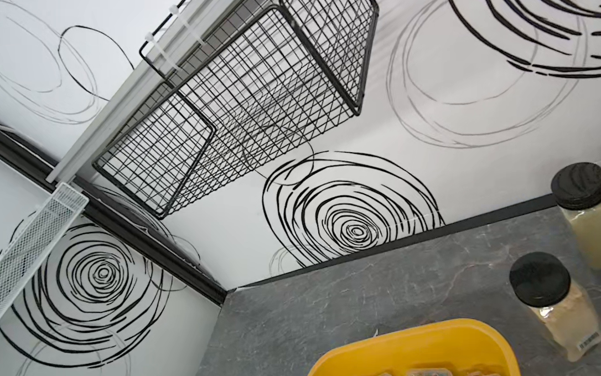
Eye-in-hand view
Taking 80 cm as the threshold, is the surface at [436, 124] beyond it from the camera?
no
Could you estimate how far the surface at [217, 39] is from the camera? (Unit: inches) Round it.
16
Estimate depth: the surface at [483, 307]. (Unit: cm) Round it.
43
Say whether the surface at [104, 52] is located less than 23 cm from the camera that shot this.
no
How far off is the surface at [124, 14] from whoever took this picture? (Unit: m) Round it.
0.47
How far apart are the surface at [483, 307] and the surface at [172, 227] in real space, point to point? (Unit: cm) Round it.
64
